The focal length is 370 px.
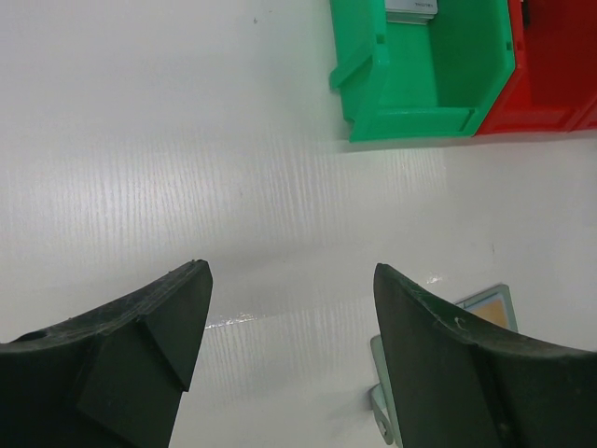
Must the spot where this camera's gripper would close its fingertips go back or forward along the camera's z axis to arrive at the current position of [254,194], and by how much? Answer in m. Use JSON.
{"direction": "forward", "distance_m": 0.137}

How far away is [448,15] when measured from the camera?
0.315m

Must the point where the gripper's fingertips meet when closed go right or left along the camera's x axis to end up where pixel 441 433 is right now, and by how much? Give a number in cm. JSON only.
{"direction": "right", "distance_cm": 3.4}

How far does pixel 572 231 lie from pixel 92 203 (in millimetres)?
468

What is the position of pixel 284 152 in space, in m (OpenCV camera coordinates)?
(-0.014, -0.061, 0.295)

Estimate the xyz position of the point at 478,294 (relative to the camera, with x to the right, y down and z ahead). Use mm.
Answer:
(171, 65, 354)

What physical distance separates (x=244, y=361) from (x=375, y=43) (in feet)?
0.803

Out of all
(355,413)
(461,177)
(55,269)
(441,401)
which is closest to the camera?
(441,401)

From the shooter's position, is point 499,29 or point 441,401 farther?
point 499,29

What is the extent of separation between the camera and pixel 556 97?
0.355 meters

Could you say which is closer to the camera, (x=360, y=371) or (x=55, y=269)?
(x=55, y=269)

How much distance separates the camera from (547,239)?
0.386 meters

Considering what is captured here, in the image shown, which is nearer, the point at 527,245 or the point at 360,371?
the point at 360,371

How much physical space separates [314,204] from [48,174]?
19.2cm

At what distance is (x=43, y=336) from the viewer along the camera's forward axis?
0.237 ft

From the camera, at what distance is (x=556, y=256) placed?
39.0 centimetres

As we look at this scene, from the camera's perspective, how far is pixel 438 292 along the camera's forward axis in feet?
1.116

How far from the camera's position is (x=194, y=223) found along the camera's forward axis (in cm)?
27.2

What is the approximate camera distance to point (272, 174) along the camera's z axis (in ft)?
0.958

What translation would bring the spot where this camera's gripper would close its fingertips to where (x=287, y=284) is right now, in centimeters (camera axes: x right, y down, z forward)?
(-0.7, 2.9, 14.4)

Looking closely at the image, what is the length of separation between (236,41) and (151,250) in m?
0.174

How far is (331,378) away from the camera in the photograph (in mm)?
304

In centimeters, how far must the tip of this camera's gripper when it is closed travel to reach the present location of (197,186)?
15.2

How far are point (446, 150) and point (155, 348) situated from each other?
324 mm

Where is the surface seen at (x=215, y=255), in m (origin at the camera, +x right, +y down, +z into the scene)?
(-0.066, 0.021, 0.276)

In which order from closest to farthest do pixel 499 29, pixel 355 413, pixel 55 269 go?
pixel 55 269, pixel 499 29, pixel 355 413

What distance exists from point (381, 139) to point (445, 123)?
5.5 centimetres
